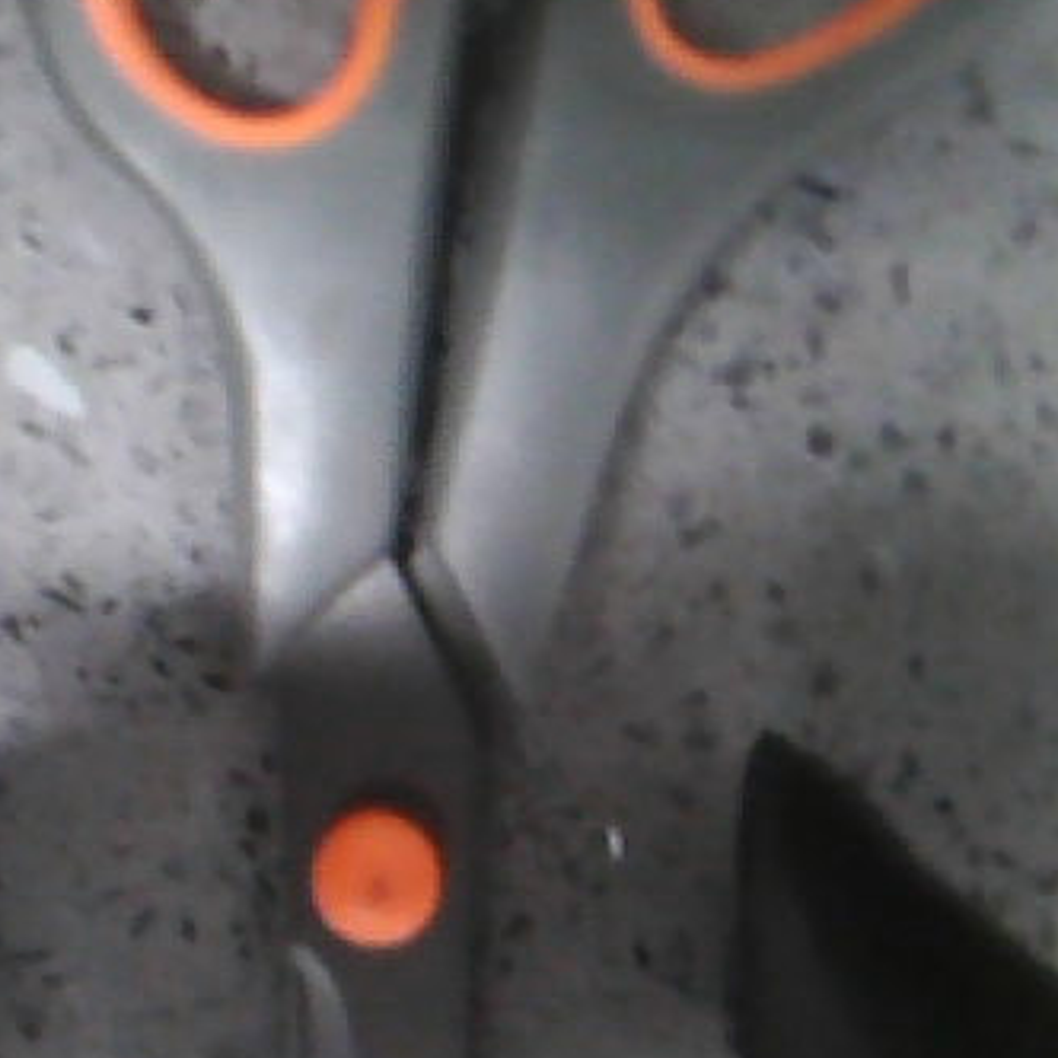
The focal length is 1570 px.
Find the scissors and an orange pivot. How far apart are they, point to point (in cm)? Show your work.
Scissors: pixel (438, 387), depth ≈ 11.9 cm
Orange pivot: pixel (374, 881), depth ≈ 11.9 cm
Offset in the image plane ≈ 3.8 cm
Depth offset = 11.9 - 11.9 = 0.0 cm
Straight-line distance = √(offset in the image plane² + depth offset²) = √(3.8² + 0.0²) = 3.8 cm
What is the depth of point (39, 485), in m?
0.126
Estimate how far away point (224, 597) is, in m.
0.127
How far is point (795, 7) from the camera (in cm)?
11.9
